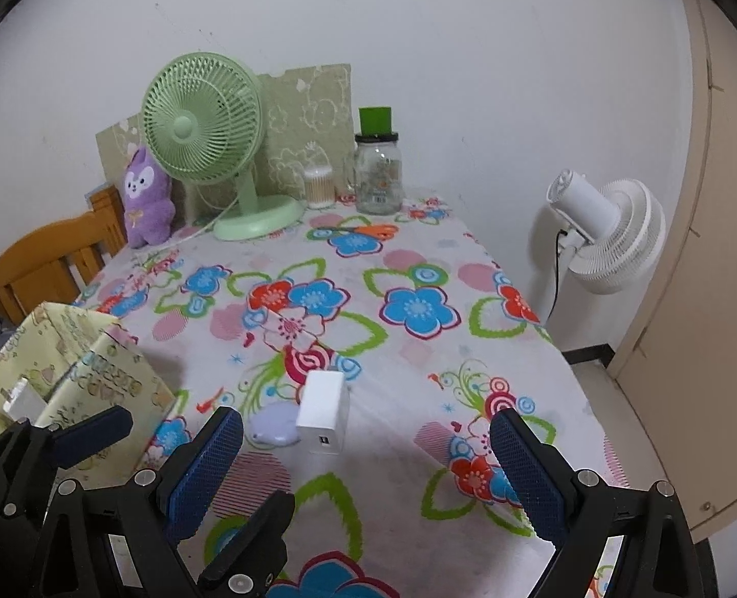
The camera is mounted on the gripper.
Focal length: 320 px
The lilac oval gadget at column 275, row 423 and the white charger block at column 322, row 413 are 4.7 centimeters apart.
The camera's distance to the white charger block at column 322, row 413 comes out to 18.4 centimeters.
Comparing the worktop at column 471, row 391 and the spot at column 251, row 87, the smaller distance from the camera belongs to the worktop at column 471, row 391.
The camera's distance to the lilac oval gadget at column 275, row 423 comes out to 20.5 centimeters.
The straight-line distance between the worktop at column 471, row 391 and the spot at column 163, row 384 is 25.5 centimeters.
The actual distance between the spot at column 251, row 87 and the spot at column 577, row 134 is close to 71.3 centimeters.
